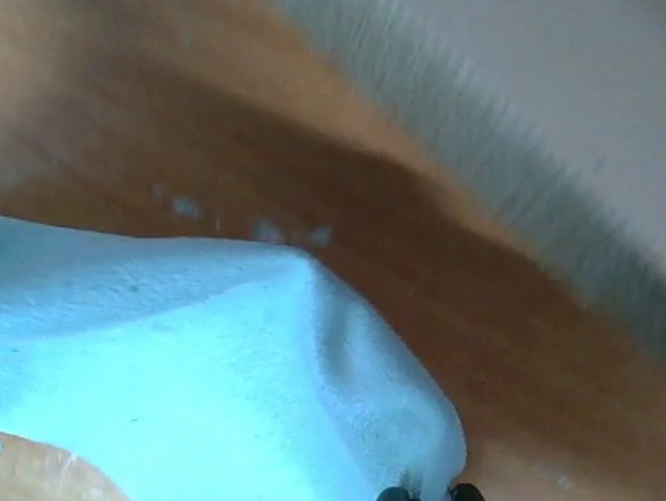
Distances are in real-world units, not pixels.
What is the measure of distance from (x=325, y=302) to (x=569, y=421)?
0.158 feet

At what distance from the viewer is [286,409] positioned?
0.100 meters

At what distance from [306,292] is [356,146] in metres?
0.034

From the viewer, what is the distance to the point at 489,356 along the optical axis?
0.380ft

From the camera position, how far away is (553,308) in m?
0.112

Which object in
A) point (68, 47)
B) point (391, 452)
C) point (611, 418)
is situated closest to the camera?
point (391, 452)

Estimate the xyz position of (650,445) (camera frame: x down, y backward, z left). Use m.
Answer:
(0.032, -0.109, -0.053)

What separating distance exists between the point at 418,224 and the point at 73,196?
65 mm

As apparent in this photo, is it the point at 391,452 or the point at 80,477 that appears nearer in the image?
the point at 391,452

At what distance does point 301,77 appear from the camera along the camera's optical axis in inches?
4.83

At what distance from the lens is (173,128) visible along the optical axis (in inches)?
5.11

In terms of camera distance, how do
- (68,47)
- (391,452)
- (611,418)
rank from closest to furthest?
(391,452) < (611,418) < (68,47)

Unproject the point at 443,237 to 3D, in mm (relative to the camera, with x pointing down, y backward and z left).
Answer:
(-2, -117, -19)

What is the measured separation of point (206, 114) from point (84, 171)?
1.04 inches

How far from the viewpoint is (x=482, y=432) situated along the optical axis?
11.7 centimetres

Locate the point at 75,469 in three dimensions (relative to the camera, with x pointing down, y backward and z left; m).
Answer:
(0.042, -0.139, 0.049)

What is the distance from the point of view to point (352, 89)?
0.120m

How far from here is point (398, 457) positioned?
90 millimetres

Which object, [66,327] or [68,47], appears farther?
[68,47]

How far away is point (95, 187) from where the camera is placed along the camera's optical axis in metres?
0.135

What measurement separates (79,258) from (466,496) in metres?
0.063

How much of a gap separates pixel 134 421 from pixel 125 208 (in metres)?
0.040

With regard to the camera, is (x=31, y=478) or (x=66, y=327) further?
(x=31, y=478)
